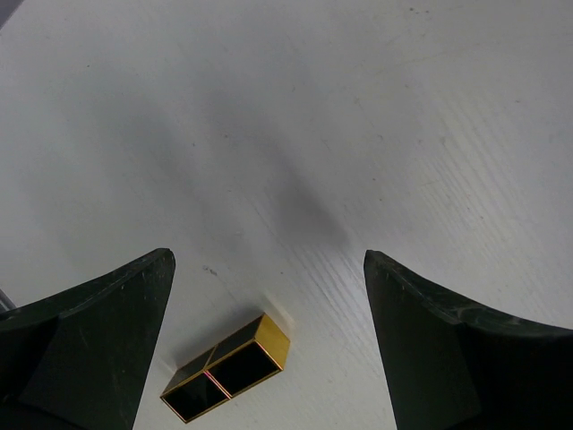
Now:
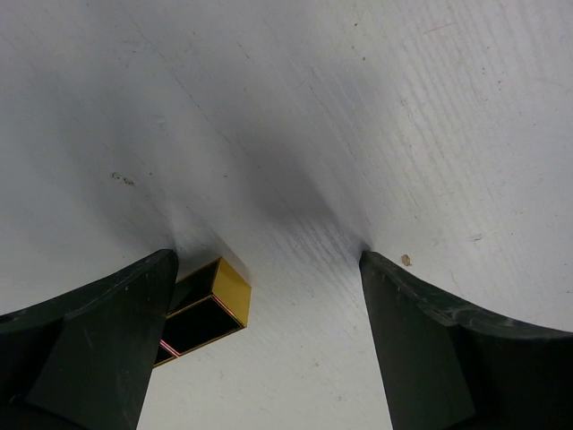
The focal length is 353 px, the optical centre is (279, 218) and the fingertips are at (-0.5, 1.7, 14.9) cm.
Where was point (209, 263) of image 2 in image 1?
[254, 319]
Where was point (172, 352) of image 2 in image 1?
[225, 394]
